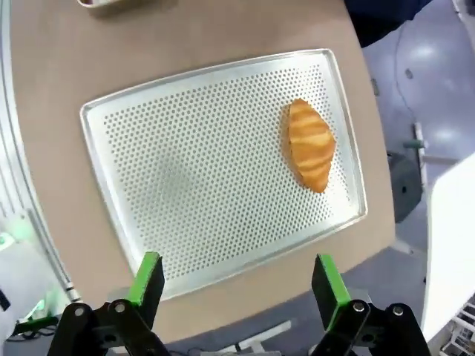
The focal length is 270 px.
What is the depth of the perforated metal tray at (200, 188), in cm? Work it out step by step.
Actual span ≈ 30.6 cm
Edge pixels: (201, 69), (259, 262)
Span in the image = √((259 − 201)² + (262 − 69)²) = 202 px
Depth = focal length × actual span / span in the image = 270 × 30.6 / 202 = 40.9 cm
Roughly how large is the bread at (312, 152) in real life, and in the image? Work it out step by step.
Actual span ≈ 12.5 cm
Edge pixels: (312, 107), (312, 190)
Span in the image = 190 − 107 = 83 px
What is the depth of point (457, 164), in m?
0.56
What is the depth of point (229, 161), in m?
0.39
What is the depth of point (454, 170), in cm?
55.2
